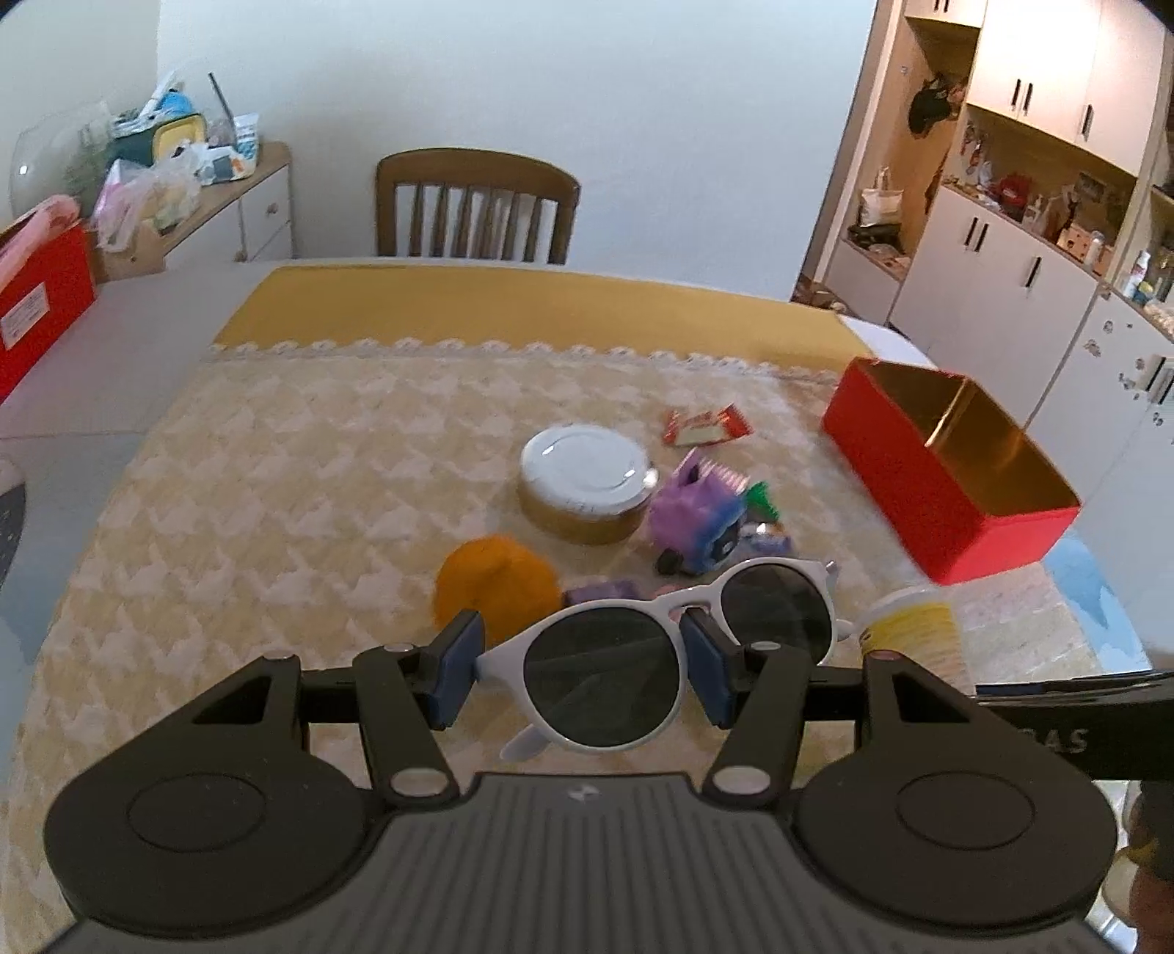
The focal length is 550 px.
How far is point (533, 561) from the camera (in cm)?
21.8
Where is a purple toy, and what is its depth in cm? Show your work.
Location: (698, 508)
Edge pixels: (653, 497), (736, 543)
Apparent size = √((736 − 653)² + (543 − 497)²) = 95 px
Physical size ≈ 4.8 cm
Distance from the camera = focal length × physical size / apparent size = 550 × 4.8 / 95 = 27.8 cm
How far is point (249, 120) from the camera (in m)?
0.711
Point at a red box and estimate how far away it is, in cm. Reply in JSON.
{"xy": [963, 492], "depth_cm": 28.1}
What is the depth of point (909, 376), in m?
0.411
